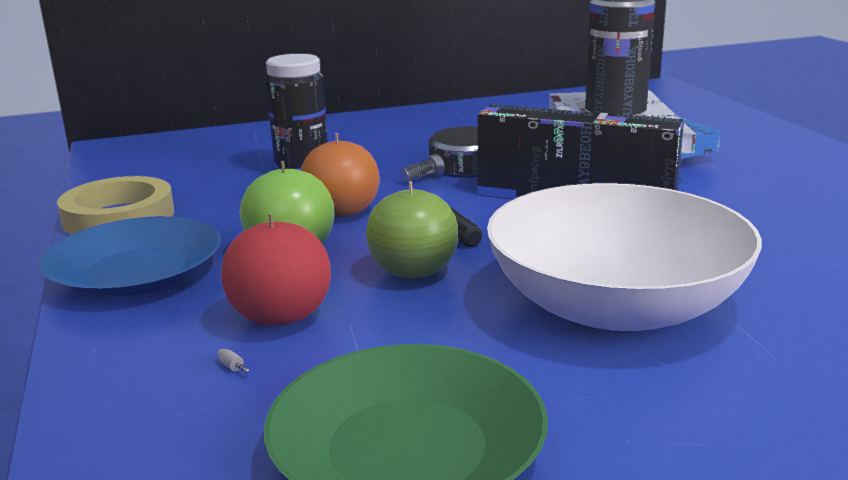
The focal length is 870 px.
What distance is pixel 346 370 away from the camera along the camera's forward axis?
0.55 metres

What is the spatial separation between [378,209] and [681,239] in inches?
9.70

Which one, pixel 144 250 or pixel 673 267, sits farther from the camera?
pixel 144 250

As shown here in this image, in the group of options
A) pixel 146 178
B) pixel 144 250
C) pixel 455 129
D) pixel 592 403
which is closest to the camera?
pixel 592 403

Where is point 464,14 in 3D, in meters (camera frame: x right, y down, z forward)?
(0.058, -0.324, 1.248)

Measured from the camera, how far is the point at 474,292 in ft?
2.26

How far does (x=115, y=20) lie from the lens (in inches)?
43.74

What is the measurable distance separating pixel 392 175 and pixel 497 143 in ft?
0.48

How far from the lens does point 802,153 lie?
98.2 cm

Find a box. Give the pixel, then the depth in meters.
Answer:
(573, 150), 0.830 meters

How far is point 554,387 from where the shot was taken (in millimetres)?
563

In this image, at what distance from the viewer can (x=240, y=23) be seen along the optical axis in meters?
1.16

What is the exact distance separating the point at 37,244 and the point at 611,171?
2811mm

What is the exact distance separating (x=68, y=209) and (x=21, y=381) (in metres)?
1.71

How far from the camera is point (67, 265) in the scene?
0.73 metres

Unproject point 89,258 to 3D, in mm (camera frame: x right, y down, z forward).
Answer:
(-290, 16, 753)

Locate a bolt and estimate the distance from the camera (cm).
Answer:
[424, 169], 92.3 cm

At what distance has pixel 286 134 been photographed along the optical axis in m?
0.93

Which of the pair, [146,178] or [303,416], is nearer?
[303,416]
